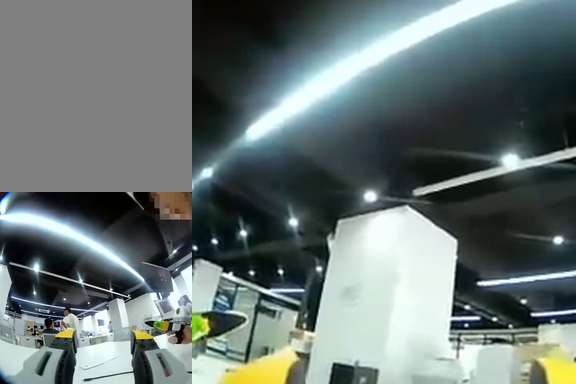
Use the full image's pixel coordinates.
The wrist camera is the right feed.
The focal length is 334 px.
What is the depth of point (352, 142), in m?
3.06
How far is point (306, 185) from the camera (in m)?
3.72
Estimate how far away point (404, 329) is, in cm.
285.2
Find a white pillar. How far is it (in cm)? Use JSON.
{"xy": [385, 305], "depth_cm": 288.0}
